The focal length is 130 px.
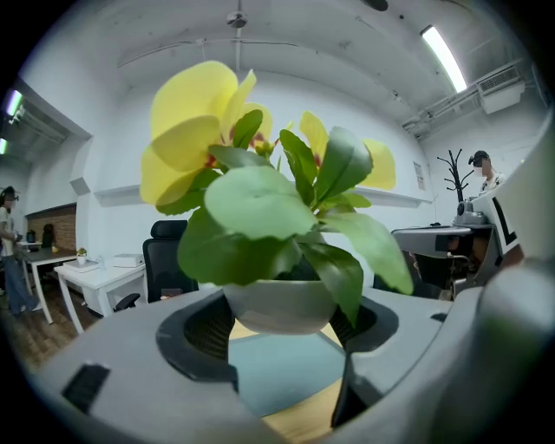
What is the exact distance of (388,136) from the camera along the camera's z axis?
1.613m

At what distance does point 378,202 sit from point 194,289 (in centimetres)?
237.9

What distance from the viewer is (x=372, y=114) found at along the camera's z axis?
156.1 cm

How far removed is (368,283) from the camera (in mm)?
1515

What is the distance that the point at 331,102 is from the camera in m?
1.358

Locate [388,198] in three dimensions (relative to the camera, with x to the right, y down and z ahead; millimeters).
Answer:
(1679, -347, 1672)

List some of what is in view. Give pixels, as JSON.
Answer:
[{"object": "pot", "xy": [280, 306]}, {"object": "tray", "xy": [282, 368]}]

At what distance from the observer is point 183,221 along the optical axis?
101.6 centimetres

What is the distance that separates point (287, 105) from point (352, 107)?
1.118m

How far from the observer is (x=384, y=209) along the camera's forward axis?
1636mm

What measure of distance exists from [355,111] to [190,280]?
2.900m

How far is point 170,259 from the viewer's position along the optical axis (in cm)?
89.3

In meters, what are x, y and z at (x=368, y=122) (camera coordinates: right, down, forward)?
(1.360, -1.500, 1.500)

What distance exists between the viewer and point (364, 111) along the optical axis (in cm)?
151.6
